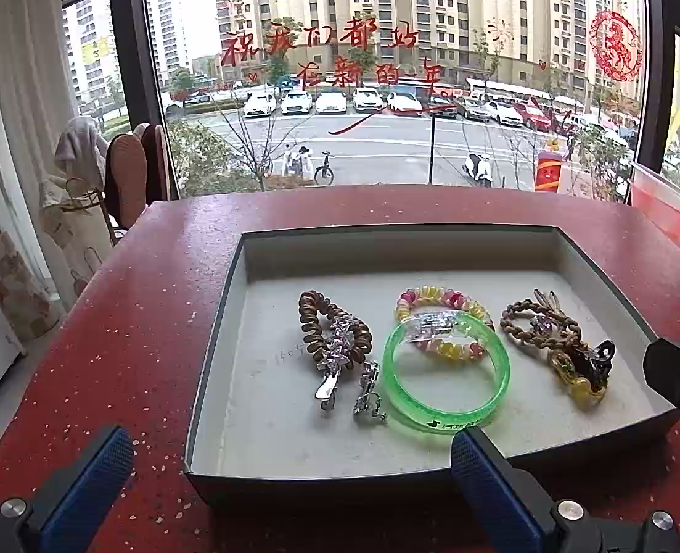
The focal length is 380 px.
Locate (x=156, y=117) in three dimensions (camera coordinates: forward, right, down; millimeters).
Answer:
(1017, -550, -514)

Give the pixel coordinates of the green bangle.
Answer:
(446,378)

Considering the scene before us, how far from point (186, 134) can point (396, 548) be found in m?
1.240

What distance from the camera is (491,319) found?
26.0 cm

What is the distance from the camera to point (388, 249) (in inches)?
12.21

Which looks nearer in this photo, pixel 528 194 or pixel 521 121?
pixel 528 194

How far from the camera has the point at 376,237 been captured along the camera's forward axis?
30.7 cm

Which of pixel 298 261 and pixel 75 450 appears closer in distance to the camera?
pixel 75 450

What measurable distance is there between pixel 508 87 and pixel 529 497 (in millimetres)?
1217

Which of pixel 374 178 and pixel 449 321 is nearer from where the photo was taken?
pixel 449 321

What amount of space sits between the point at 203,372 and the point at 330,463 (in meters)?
0.077

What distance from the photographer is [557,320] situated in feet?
0.794

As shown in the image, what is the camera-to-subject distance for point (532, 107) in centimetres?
101.2

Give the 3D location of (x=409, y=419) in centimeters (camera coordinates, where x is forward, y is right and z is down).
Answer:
(19.0, 3.8, 7.5)

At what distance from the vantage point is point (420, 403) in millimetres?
182

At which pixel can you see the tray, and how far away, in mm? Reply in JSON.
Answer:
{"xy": [224, 340], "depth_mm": 219}

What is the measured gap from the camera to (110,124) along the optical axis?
1023 millimetres

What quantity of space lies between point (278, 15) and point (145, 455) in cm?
111.6

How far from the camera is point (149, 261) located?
33.4 centimetres
